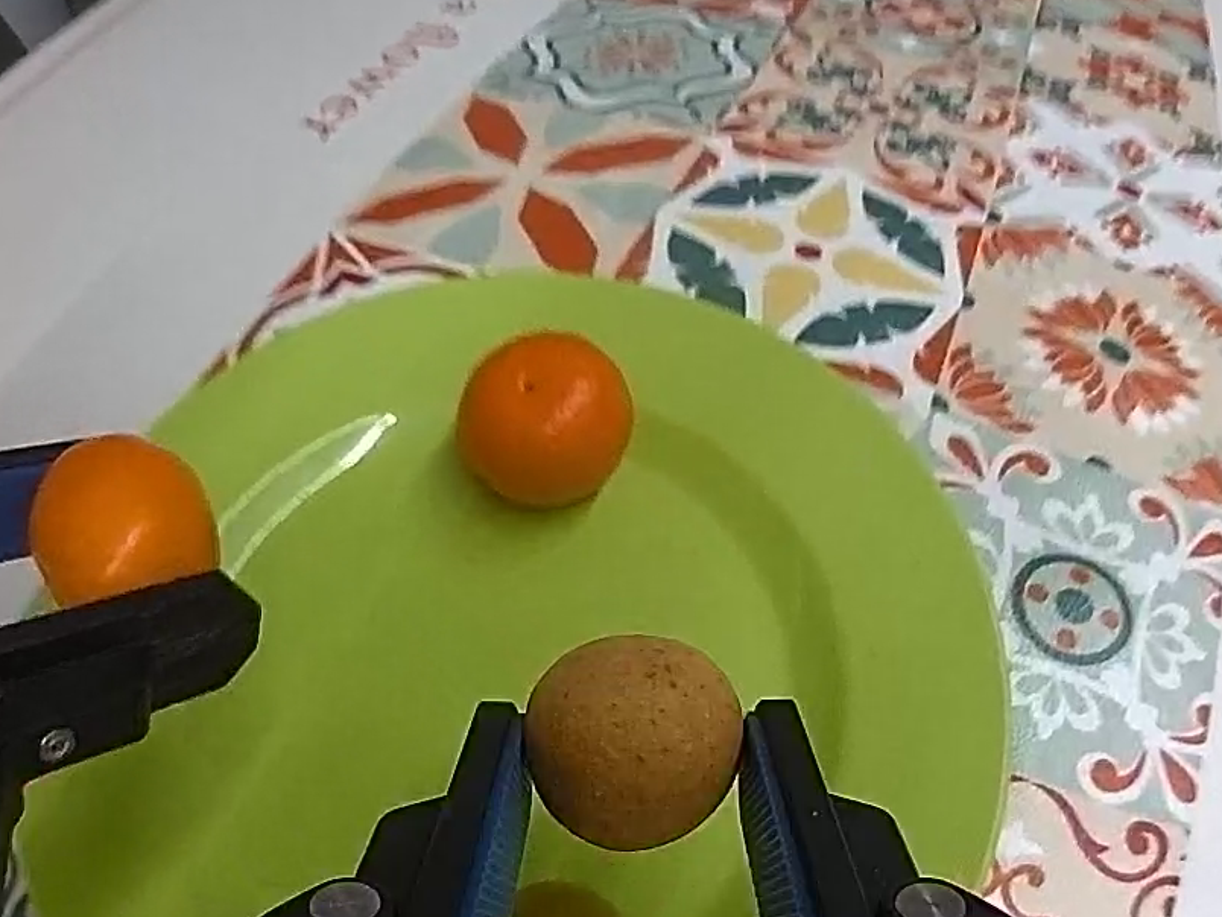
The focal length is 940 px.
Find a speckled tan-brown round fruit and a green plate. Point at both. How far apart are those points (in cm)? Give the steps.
Speckled tan-brown round fruit: at (634, 723), depth ≈ 11.1 cm
Green plate: at (769, 523), depth ≈ 21.4 cm
Gap in the image plane ≈ 3.6 cm
Depth gap = 21.4 − 11.1 = 10.3 cm
Straight-line distance = √(gap in the image plane² + depth gap²) = √(3.6² + 10.3²) = 10.9 cm
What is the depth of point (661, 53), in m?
0.357
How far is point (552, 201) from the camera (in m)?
0.303
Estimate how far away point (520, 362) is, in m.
0.208
